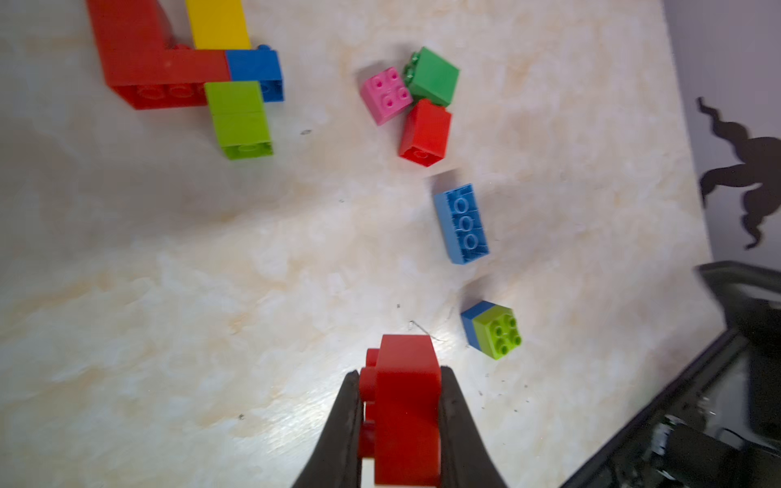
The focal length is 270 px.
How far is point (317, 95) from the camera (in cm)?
22.5
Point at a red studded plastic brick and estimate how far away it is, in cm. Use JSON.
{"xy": [427, 129], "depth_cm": 22.7}
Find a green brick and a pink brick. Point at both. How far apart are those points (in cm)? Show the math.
Green brick: pixel (429, 73), depth ≈ 23.0 cm
Pink brick: pixel (386, 95), depth ≈ 22.3 cm
Difference across the image ≈ 4.1 cm
Depth difference = 23.0 − 22.3 = 0.7 cm
Straight-line distance = √(difference across the image² + depth difference²) = √(4.1² + 0.7²) = 4.2 cm
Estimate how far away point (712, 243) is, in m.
0.497
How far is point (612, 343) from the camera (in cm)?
35.0
